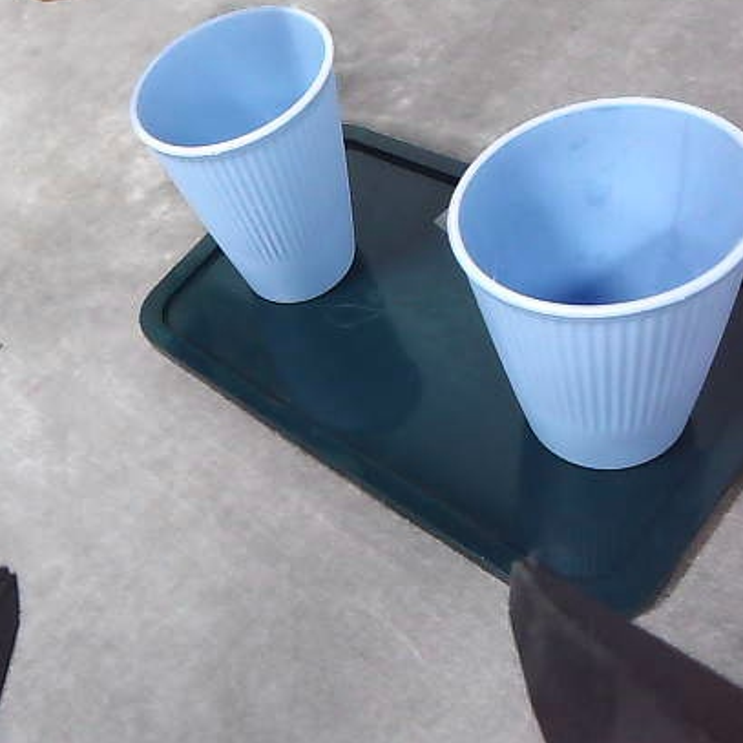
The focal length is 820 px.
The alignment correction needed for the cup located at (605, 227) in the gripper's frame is 0.12 metres right and 0.02 metres up.
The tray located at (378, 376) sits 0.24 metres from the gripper's fingertips.
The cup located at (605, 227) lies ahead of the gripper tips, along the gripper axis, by 0.18 metres.
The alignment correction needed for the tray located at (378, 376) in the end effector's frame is 0.05 metres right and 0.05 metres down.
